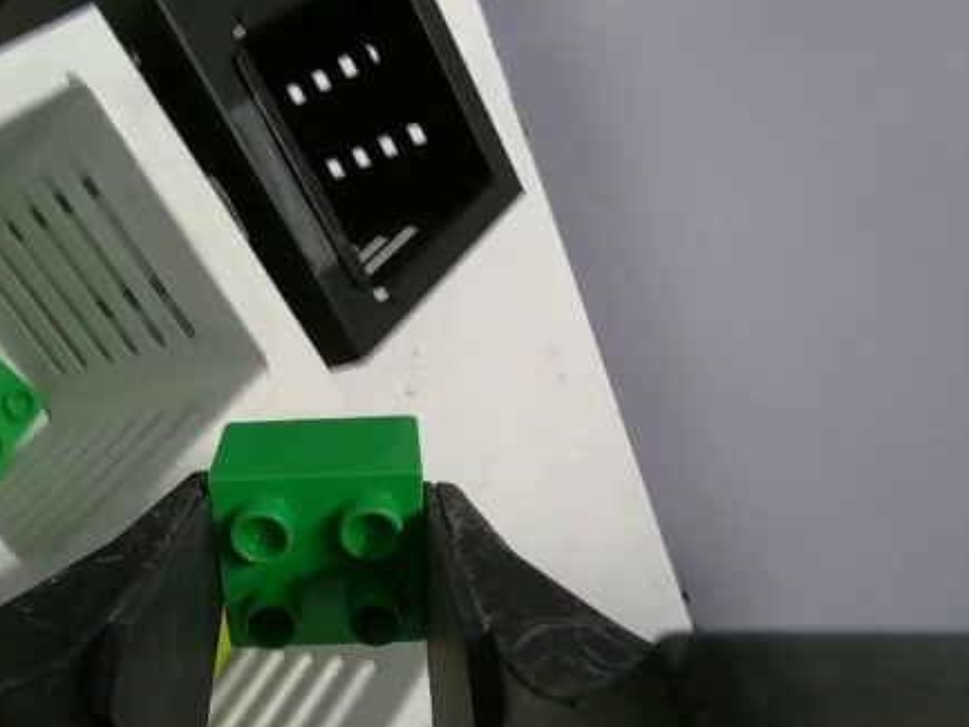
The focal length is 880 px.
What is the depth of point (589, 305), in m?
0.638
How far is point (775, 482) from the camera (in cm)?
61.5
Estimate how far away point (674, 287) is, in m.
0.599
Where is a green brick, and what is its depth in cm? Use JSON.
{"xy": [316, 502], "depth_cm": 13.0}
